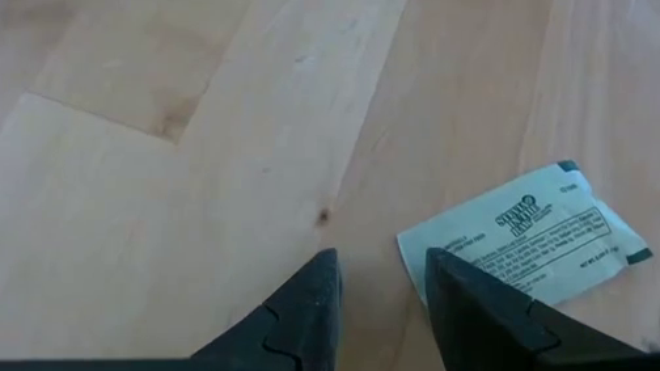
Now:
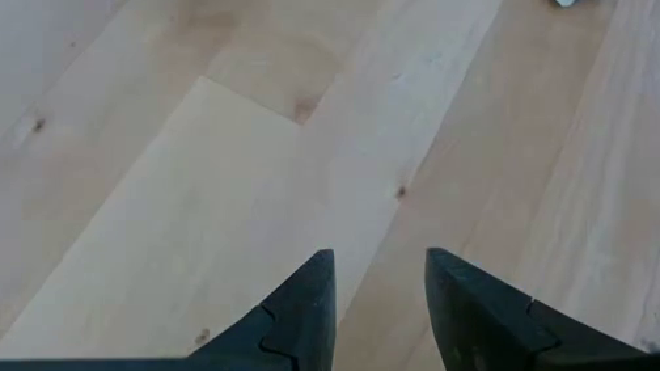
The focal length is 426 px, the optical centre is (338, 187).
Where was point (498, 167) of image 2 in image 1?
[449, 159]
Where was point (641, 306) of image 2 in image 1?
[654, 317]
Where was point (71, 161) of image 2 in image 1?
out of view
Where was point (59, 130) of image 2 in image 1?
out of view
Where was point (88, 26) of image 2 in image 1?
out of view
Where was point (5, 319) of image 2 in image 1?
out of view
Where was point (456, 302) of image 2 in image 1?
on the gripper
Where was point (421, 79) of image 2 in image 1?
[332, 53]
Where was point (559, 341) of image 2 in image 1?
on the gripper
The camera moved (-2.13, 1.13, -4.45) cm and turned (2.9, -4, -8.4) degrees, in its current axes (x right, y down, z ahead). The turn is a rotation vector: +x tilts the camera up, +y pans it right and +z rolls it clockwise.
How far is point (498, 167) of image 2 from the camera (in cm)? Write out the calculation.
In image 1: (449, 159)
Lens distortion: small
Corrected for the turn = (449, 159) rotated by (-2.9, 4, 8.4) degrees = (483, 199)
Disparity in y = 199 - 167 = 32 px
Pixels from centre = 199 - 187 = 12 px
Depth = (focal length * move down - pixels from centre * move ahead) / disparity = (426 * 1.13 - 12 * (-4.45)) / 32 = (481.38 - (-53.4)) / 32 = 534.78 / 32 = 16.7 cm
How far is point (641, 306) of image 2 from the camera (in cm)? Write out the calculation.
In image 1: (654, 317)
Lens distortion: small
Corrected for the turn = (654, 317) rotated by (-2.9, 4, 8.4) degrees = (683, 400)
Disparity in y = 400 - 306 = 94 px
Pixels from centre = 400 - 187 = 213 px
Depth = (focal length * move down - pixels from centre * move ahead) / disparity = (426 * 1.13 - 213 * (-4.45)) / 94 = (481.38 - (-947.85)) / 94 = 1429.23 / 94 = 15.2 cm
